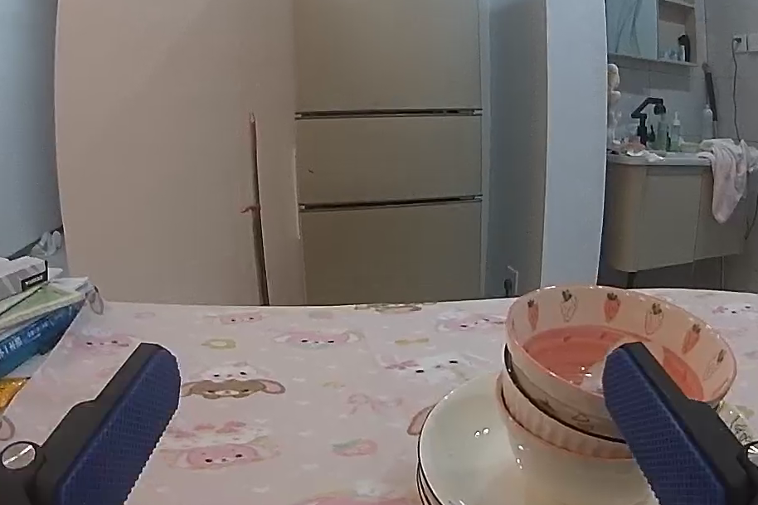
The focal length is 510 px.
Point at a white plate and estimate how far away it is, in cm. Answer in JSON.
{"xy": [468, 467], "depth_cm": 28.6}
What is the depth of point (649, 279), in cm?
228.5
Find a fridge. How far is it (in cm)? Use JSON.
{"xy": [391, 145], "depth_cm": 139.0}
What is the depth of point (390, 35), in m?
1.345
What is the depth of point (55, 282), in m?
0.514
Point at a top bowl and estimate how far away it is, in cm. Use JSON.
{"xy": [561, 332], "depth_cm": 27.9}
